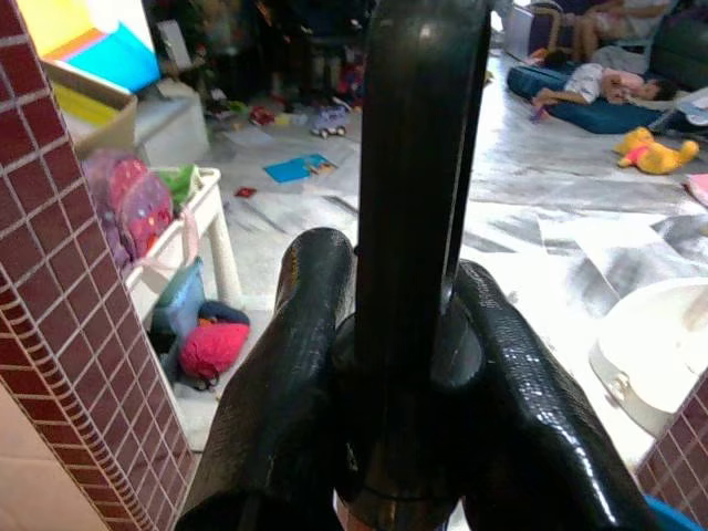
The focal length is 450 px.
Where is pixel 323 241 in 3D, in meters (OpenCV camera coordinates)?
(-0.007, -0.005, 0.091)

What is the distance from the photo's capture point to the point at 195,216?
0.924 metres

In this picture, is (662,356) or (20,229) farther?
(662,356)

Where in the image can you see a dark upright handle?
(416,199)

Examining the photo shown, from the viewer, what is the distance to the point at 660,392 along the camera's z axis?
88.7cm

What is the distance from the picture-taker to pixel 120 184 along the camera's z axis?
744mm

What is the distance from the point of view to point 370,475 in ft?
0.223

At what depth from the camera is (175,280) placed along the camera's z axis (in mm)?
1026

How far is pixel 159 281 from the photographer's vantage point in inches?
31.56

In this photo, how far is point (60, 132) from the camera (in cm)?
47.0

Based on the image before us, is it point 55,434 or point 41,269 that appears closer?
point 41,269

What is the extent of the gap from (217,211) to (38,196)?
590 millimetres

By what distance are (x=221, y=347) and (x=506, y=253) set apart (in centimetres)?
88.7

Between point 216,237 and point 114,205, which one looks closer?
point 114,205

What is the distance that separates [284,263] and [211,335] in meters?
1.012

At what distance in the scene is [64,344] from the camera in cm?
48.6

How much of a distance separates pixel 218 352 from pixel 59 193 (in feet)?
1.974

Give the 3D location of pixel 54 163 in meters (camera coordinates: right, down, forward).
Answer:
(-0.314, -0.105, 0.464)
